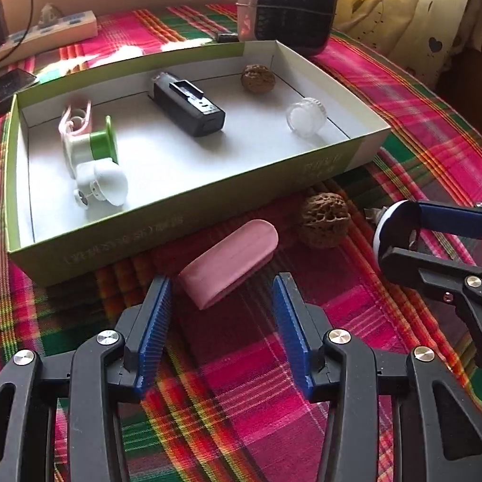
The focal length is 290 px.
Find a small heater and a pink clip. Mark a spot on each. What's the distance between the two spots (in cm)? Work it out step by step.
Small heater: pixel (288, 5), depth ≈ 25.8 cm
Pink clip: pixel (229, 261), depth ≈ 12.3 cm
Offset in the image plane ≈ 25.2 cm
Depth offset = 25.8 − 12.3 = 13.5 cm
Total distance = √(offset in the image plane² + depth offset²) = √(25.2² + 13.5²) = 28.6 cm
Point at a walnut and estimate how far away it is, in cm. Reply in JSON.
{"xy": [258, 77], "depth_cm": 22.6}
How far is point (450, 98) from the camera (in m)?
0.72
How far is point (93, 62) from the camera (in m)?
0.26
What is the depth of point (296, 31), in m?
0.28
